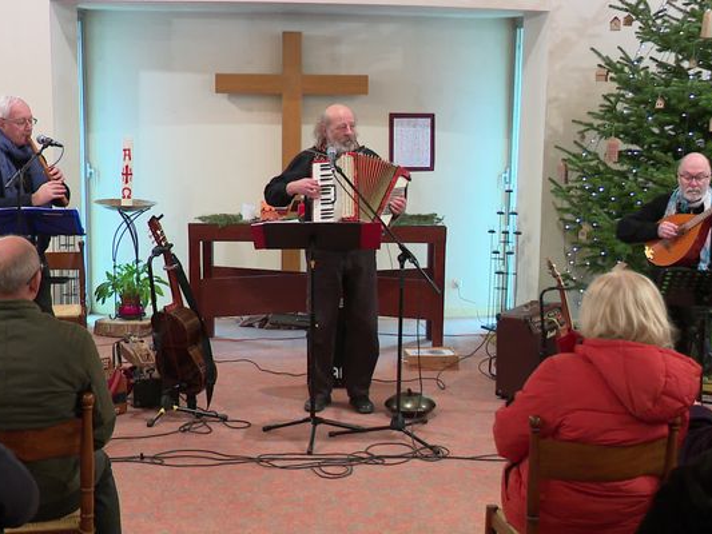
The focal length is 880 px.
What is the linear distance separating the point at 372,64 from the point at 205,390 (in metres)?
3.68

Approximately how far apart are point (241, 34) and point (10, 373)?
5556 millimetres

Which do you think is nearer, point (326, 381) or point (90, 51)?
point (326, 381)

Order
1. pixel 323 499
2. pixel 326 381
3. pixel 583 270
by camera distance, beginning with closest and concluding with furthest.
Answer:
pixel 323 499 < pixel 326 381 < pixel 583 270

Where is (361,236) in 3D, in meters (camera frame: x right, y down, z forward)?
(0.02, -0.13, 3.92)

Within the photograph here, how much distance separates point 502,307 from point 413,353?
6.35ft

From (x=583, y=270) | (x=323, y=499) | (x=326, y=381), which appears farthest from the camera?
(x=583, y=270)

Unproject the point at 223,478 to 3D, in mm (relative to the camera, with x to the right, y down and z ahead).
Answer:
(-572, 915, 3782)

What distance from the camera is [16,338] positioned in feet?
7.67

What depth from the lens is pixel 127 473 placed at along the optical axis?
3.83m

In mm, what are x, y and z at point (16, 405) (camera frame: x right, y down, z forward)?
(-881, 359, 2264)

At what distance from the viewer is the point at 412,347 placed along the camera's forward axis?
6.43 metres

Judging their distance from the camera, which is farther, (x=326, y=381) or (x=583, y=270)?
(x=583, y=270)

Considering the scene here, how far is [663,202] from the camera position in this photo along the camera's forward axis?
4946mm

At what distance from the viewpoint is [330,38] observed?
745cm

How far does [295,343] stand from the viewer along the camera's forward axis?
6525 mm

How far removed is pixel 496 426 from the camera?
2.34m

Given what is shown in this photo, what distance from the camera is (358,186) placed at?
4227mm

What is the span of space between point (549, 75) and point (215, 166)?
286 centimetres

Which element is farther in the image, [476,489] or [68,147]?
[68,147]

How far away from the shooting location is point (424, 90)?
297 inches

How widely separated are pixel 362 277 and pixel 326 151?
2.23 ft

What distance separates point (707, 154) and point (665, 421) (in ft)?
12.6
